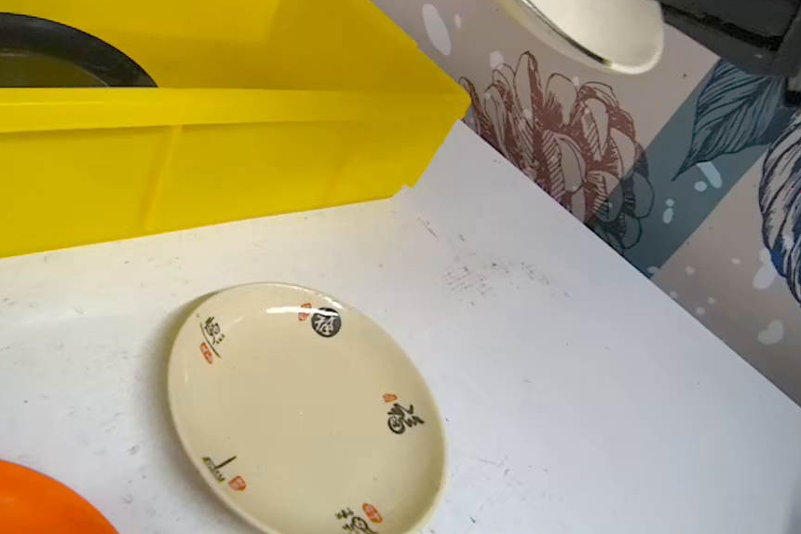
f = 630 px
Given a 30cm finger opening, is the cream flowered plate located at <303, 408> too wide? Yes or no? No
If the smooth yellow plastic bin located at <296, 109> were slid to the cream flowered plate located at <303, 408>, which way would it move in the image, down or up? down
